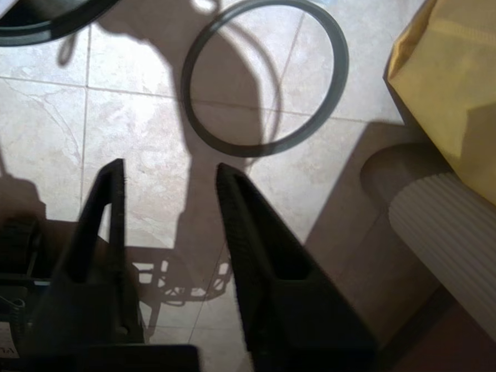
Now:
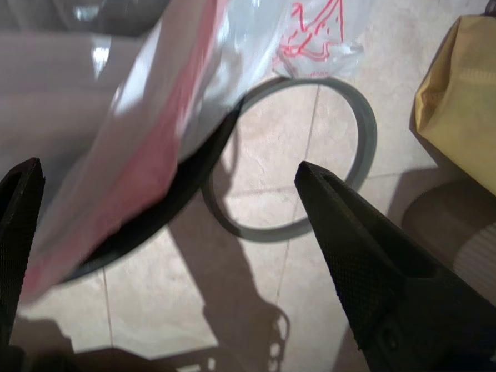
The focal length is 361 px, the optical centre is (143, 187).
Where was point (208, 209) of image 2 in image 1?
[183, 110]
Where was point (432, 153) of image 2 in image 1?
[400, 108]
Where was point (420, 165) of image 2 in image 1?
[388, 118]
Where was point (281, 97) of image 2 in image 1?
[267, 15]
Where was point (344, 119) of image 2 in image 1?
[322, 52]
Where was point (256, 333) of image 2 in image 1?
[209, 247]
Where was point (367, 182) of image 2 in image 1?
[333, 123]
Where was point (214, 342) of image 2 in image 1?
[171, 246]
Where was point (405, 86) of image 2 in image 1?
[386, 33]
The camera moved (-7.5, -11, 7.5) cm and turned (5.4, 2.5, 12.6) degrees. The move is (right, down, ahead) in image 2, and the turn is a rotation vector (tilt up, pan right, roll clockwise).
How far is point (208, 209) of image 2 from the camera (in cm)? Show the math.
Match in image 1: (183, 110)
Lens distortion: small
Corrected for the turn = (183, 110) rotated by (-5.4, -2.5, -12.6) degrees = (153, 140)
Shift in y = 140 - 209 = -69 px
Pixels from centre = 140 - 187 = -47 px
Depth = (focal length · move down - pixels from centre · move ahead) / shift = (361 · (-11) - (-47) · 7.5) / (-69) = (-3971 - (-352.5)) / (-69) = -3618.5 / (-69) = 52.4 cm
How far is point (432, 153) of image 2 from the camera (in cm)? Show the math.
Match in image 1: (400, 108)
Lens distortion: too large to triangulate
Depth by eye ≈ 54.8 cm
